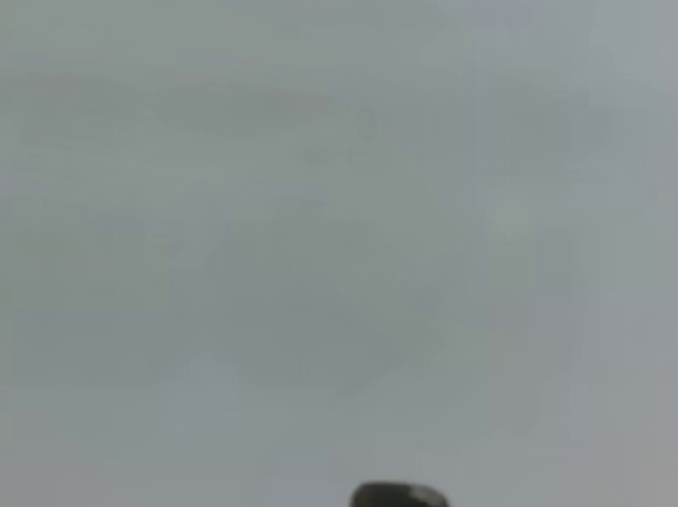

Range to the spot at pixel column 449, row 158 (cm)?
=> ~54.7 centimeters
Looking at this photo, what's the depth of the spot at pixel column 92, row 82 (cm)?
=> ~54.0 centimeters
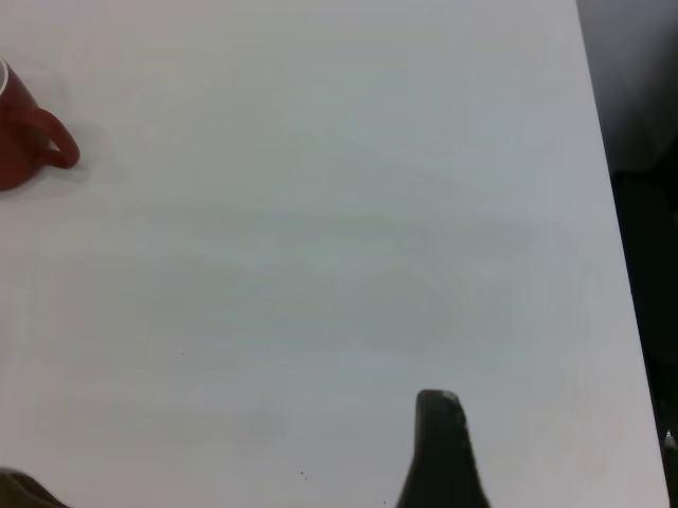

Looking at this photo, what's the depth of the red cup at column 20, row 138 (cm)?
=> ~50.9 centimeters
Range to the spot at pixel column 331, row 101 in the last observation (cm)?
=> ~61.3 centimeters
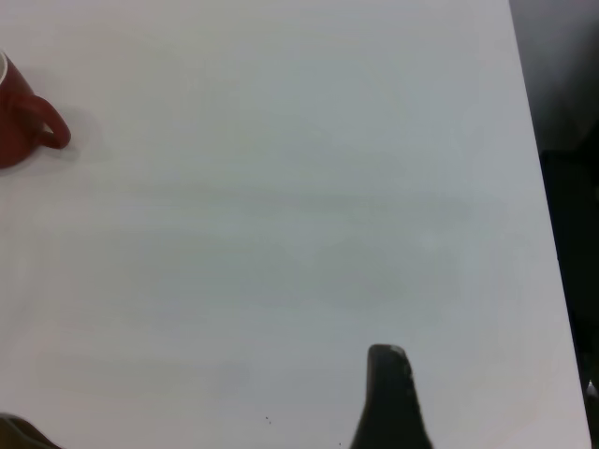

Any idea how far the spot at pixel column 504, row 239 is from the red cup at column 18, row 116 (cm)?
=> ~45.3 centimeters
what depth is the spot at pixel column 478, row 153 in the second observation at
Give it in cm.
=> ~58.8 centimeters
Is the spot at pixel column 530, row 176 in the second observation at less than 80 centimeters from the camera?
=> yes
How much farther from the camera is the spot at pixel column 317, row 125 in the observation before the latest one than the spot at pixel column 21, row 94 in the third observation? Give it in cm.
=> 9.9 centimeters
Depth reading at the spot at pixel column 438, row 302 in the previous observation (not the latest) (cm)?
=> ~51.5 centimeters
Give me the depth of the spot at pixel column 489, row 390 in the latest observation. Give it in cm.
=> ~46.5 centimeters
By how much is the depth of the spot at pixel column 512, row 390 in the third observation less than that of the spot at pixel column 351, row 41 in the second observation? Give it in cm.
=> 18.7 centimeters
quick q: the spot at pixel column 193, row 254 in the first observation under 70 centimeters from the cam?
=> yes
